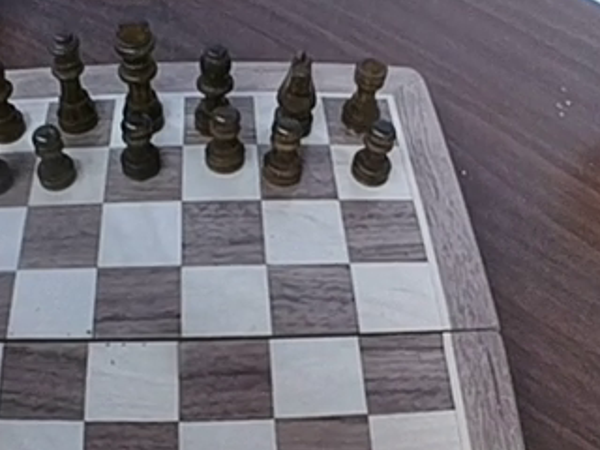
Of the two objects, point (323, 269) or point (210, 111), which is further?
point (210, 111)

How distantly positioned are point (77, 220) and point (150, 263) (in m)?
0.04

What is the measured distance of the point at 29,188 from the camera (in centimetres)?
23.9

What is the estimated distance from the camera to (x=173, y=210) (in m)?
0.24

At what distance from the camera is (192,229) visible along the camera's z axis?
0.23 m

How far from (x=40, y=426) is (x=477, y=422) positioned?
145mm

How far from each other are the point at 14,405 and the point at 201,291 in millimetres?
76

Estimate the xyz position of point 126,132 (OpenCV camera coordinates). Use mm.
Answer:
(-64, -35, 231)

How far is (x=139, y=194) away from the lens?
243 mm

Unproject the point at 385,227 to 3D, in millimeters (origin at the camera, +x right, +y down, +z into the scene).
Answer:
(33, 1, 245)

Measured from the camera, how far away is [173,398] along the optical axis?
196 mm

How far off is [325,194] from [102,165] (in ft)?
0.30

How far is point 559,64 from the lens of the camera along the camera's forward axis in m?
0.37

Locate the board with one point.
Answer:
(135, 381)

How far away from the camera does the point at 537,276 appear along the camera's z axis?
0.892 feet

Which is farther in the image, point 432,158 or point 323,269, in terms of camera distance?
point 432,158

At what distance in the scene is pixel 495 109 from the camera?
1.099 ft

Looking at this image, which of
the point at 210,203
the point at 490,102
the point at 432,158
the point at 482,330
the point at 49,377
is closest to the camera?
the point at 49,377
